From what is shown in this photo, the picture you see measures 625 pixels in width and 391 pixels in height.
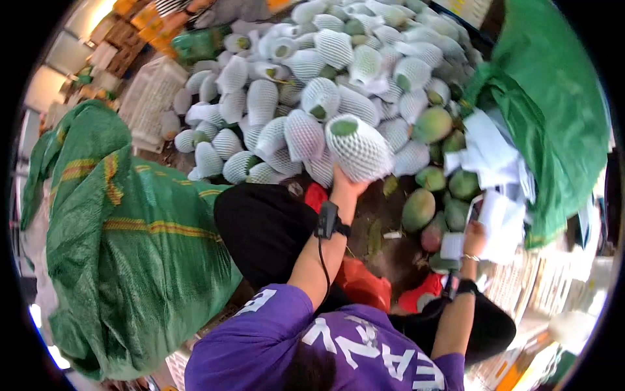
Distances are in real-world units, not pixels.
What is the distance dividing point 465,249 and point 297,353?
474mm

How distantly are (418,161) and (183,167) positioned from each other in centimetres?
113.2

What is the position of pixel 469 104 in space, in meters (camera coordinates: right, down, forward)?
(0.516, -0.308, 0.467)

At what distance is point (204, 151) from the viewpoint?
2.516ft

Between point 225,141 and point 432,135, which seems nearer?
point 432,135

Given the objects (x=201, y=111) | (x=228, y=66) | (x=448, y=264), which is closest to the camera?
(x=448, y=264)

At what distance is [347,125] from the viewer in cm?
36.2

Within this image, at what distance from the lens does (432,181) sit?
0.632 metres

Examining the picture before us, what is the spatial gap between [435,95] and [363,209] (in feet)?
1.708

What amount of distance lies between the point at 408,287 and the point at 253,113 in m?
0.904

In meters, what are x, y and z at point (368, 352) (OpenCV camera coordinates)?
(0.073, 0.216, 0.207)

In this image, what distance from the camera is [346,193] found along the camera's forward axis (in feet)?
1.427

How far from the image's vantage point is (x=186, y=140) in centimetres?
82.4

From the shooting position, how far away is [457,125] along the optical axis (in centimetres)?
54.7

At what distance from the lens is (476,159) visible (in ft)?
1.480

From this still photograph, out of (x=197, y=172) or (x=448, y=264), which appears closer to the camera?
(x=448, y=264)

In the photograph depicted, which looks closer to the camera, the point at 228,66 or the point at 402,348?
the point at 402,348

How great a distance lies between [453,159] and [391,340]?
57.1 centimetres

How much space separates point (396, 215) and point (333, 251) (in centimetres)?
42.8

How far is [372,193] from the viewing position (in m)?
0.735

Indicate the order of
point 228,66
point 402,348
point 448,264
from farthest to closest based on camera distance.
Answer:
point 228,66 > point 448,264 > point 402,348

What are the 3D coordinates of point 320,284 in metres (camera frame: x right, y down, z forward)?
(0.010, 0.164, 0.348)

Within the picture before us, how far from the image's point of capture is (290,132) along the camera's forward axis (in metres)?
0.601
